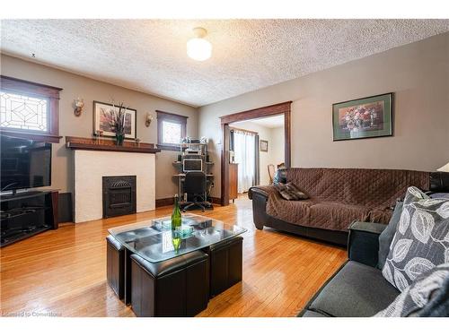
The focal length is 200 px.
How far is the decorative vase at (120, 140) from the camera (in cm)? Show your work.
Edges: (120, 132), (120, 146)
True span ~ 26.0 cm
Span in pixels = 146 - 132 = 14 px
Depth = focal length * true span / span in pixels = 200 * 26.0 / 14 = 371.4 cm
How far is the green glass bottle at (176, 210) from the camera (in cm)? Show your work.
Edges: (176, 194), (176, 229)
True span ~ 31.8 cm
Span in pixels = 229 - 194 = 35 px
Depth = focal length * true span / span in pixels = 200 * 31.8 / 35 = 181.7 cm
